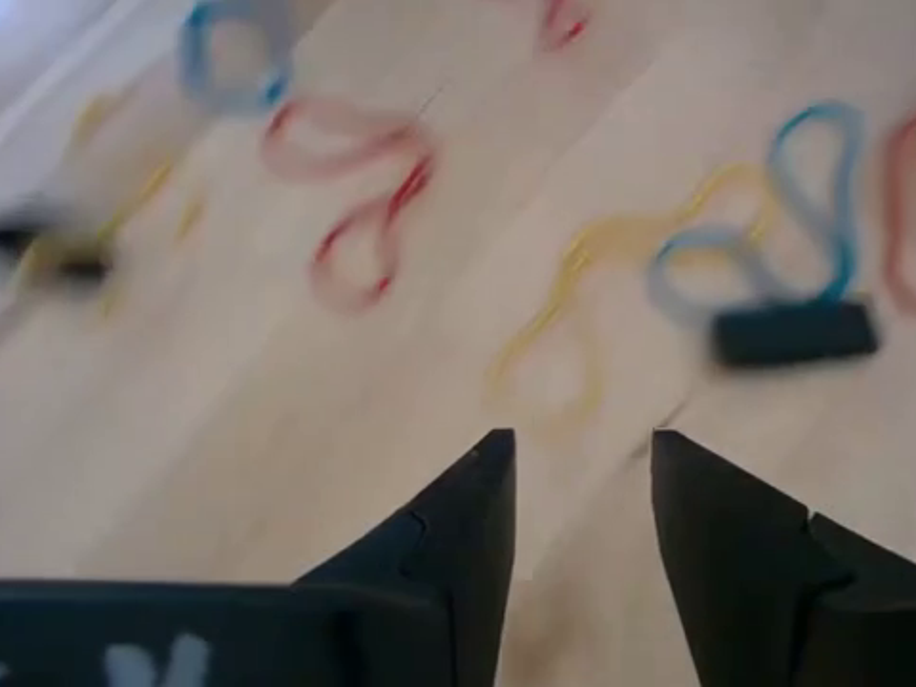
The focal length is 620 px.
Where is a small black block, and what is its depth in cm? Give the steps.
Pixel: (775, 334)
Edge pixels: (713, 343), (872, 324)
Apparent span = sqrt((872 - 713)^2 + (343 - 324)^2) = 160 px
True span: about 5.6 cm
Distance = focal length * true span / apparent span = 620 * 5.6 / 160 = 21.7 cm
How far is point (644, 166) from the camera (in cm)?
25.5
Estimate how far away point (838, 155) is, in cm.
24.8
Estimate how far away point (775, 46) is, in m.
0.262
